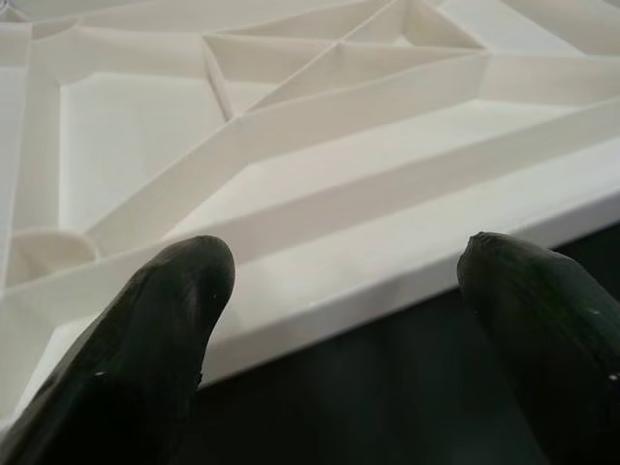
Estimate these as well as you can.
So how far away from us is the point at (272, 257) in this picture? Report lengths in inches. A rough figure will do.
6 inches
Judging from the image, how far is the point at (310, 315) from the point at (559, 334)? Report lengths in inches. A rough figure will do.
3 inches
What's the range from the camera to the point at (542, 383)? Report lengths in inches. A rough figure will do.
3 inches
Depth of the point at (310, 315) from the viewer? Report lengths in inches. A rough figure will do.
5 inches
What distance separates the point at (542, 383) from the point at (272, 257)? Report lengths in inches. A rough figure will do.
4 inches
